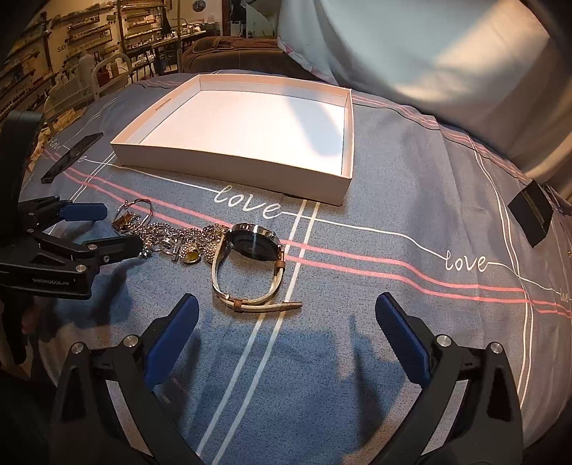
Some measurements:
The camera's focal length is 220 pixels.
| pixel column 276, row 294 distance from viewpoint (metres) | 0.16 |
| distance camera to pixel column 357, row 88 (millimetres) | 439 |
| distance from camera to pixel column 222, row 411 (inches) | 4 |
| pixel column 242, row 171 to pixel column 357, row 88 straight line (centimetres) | 44 |
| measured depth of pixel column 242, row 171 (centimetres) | 20 |
